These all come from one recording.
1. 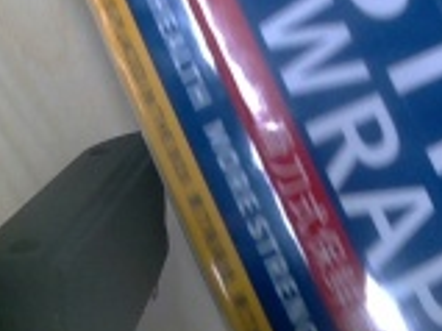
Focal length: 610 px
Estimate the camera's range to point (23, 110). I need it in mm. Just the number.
126
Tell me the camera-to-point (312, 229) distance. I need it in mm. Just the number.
65
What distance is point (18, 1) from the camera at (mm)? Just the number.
129
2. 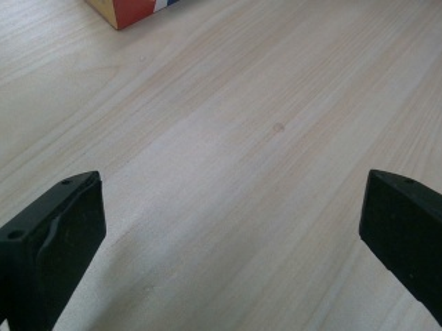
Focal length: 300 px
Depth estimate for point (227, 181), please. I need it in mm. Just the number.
143
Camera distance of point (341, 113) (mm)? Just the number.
174
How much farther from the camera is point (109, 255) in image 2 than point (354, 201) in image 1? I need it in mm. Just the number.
55
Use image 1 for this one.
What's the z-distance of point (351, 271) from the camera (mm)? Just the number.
65
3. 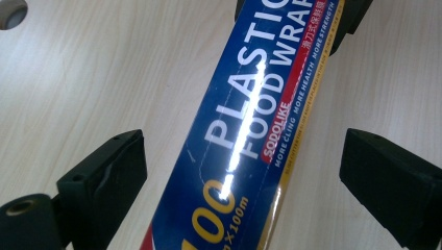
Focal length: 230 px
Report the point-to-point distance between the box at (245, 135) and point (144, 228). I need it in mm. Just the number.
173
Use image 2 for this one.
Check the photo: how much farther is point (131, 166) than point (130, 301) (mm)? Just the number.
23
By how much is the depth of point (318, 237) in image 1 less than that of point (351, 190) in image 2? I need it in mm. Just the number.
89
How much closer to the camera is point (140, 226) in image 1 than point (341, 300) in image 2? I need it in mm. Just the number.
45
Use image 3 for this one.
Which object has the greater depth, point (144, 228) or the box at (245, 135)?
point (144, 228)
